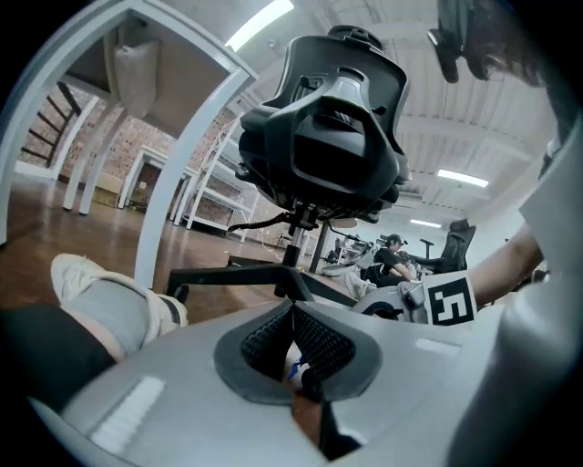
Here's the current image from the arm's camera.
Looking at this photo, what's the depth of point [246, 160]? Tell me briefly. 0.319 meters or so.
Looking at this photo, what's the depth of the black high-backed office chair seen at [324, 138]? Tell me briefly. 0.214 meters or so.
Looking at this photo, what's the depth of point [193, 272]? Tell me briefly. 0.284 meters or so.
